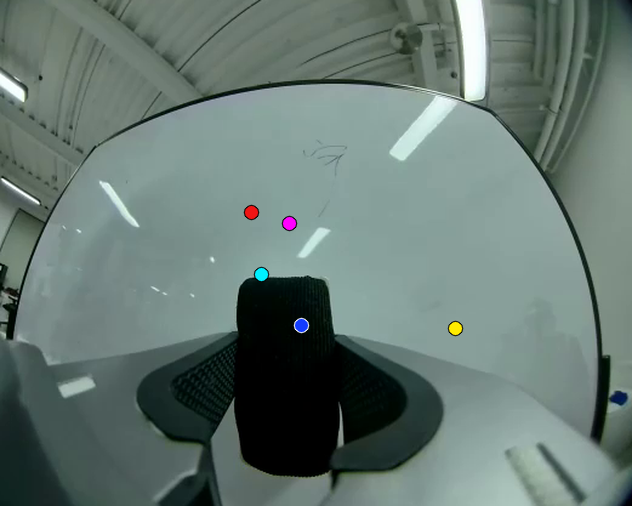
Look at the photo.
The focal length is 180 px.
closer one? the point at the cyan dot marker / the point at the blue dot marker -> the point at the blue dot marker
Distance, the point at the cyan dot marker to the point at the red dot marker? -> 6.0cm
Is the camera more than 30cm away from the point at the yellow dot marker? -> no
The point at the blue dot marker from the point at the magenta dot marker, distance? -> 9.0cm
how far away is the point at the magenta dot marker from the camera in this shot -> 15.2cm
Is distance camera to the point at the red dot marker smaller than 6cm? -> no
